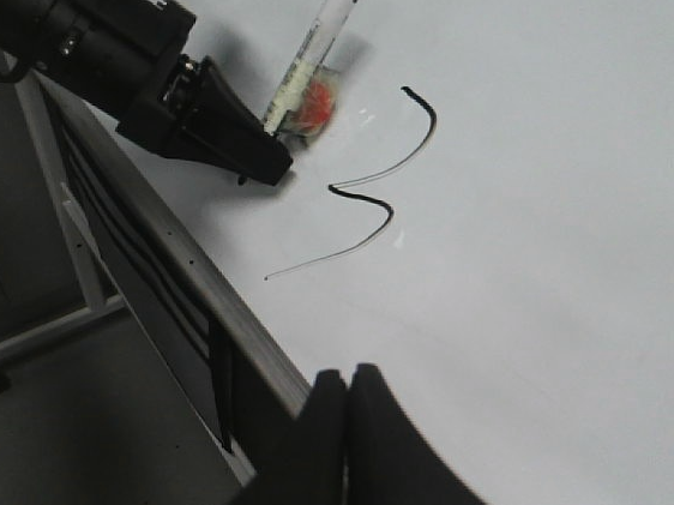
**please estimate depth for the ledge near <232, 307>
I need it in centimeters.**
36.7 cm

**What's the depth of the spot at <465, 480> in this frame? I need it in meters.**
0.273 m

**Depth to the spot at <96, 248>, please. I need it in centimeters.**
91.5 cm

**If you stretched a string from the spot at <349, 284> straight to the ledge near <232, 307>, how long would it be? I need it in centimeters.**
8.4 cm

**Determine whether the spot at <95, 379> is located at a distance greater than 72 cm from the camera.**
yes

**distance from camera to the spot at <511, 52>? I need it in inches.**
12.0 in

